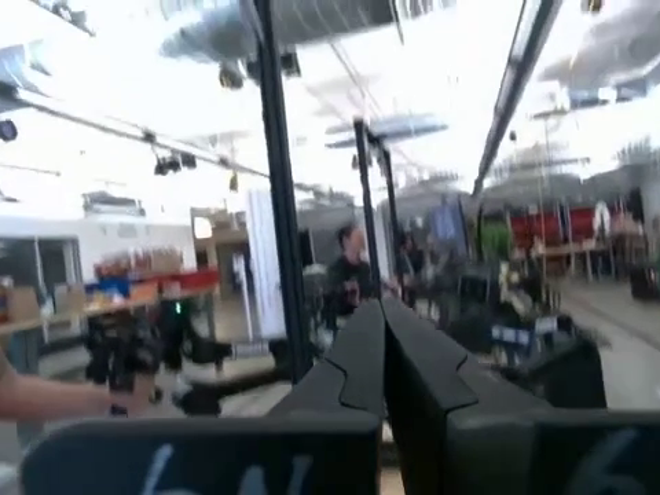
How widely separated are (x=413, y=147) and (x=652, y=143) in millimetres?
2404

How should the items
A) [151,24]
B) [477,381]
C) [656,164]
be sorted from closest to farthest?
1. [477,381]
2. [151,24]
3. [656,164]

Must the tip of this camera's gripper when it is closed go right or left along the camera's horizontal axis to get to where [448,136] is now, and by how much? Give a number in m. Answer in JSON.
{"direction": "right", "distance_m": 1.166}

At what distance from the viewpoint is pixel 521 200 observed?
4.500 meters

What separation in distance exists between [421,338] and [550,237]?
495.9 cm

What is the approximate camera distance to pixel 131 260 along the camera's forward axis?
4.547 metres

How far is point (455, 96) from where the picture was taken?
384.5 centimetres

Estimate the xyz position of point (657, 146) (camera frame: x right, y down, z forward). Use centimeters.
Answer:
(327.4, -100.9, 428.1)

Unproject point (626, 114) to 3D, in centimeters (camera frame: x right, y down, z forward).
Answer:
(298.3, -133.6, 433.1)

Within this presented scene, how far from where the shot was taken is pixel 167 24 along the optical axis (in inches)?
99.42

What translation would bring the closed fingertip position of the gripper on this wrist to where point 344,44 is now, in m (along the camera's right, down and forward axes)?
(0.087, -1.421, 2.952)

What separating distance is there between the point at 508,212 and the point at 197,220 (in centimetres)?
324.2

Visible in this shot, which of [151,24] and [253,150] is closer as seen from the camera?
[151,24]

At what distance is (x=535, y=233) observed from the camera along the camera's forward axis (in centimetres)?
450.2

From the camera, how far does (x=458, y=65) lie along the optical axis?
11.004 feet

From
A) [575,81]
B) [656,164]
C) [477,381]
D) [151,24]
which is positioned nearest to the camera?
[477,381]

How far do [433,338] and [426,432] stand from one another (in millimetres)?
17

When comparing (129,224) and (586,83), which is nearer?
(586,83)

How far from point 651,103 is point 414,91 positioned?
2470 mm

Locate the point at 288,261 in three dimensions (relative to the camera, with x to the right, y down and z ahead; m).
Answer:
(-0.082, 0.028, 0.883)

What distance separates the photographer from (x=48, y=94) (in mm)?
3202

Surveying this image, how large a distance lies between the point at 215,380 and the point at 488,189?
414.7 cm

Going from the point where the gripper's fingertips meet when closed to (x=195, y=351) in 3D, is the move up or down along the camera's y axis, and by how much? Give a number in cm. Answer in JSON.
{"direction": "down", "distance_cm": 21.0}

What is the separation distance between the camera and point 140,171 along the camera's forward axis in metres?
4.609

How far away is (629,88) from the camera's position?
153.91 inches

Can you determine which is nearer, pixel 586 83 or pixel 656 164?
pixel 586 83

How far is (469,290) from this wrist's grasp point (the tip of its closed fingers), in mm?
638
